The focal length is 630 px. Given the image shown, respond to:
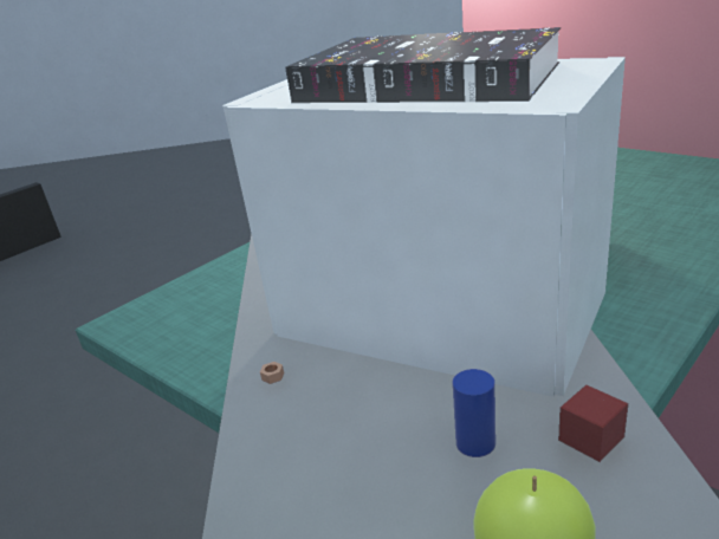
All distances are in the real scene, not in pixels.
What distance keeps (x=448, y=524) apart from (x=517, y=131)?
27.3 cm

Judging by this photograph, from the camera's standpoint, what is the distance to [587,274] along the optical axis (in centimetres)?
54.2

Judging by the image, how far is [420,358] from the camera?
0.579m

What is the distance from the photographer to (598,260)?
58.9 cm

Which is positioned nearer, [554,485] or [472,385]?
[554,485]

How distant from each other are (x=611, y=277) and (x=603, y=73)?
0.258m

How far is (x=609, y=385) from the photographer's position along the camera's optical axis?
52.9cm

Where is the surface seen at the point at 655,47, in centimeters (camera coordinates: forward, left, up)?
(96.1, -44.8, 33.4)

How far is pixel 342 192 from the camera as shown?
21.10 inches

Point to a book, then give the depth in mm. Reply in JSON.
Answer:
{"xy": [428, 67], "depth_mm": 478}

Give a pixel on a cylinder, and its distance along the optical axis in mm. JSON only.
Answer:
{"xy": [474, 413], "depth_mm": 454}

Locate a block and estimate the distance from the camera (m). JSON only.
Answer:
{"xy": [593, 422], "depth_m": 0.444}

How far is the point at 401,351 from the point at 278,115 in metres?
0.235

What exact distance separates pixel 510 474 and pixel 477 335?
17.2 centimetres

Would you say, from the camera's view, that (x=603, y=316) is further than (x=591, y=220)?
Yes

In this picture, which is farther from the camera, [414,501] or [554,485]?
[414,501]

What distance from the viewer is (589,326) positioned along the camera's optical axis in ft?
1.960

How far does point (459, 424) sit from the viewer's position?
0.468 meters

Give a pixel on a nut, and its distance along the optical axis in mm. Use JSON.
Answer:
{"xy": [272, 372], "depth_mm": 588}

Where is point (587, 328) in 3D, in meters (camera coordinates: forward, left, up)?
(0.585, -0.213, -0.055)

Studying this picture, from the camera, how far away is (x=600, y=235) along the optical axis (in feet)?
1.883
